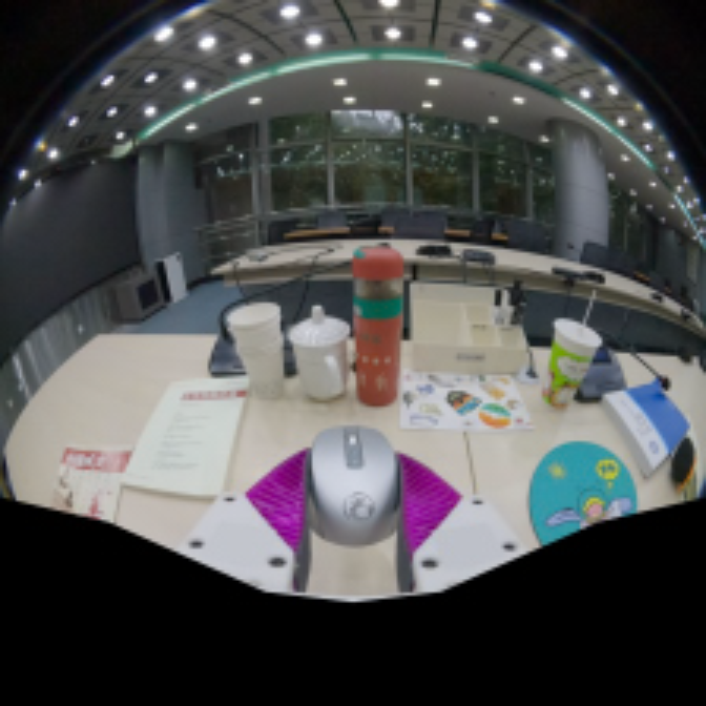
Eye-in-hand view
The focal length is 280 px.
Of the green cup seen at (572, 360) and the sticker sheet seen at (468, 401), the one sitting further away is the sticker sheet.
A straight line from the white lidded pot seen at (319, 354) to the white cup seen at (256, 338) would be 0.095 m long.
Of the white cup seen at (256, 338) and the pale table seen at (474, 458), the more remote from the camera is the white cup.
